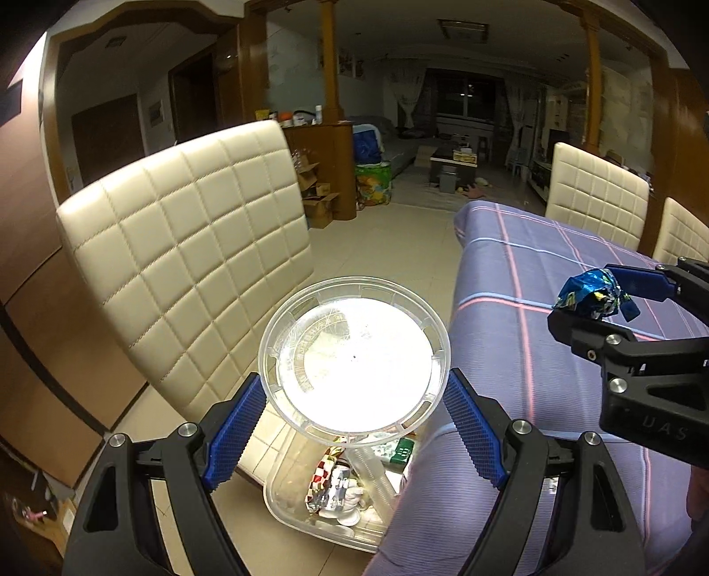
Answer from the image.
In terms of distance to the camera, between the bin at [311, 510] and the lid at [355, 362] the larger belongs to the bin.
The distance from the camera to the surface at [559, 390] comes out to 19.1 cm.
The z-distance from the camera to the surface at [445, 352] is 12.5 cm.
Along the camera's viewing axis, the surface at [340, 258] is 185.1 cm out.
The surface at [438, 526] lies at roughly 12.8 cm from the camera.
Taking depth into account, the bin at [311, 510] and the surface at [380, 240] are 190.1 cm apart.
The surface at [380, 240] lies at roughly 203.3 cm from the camera.
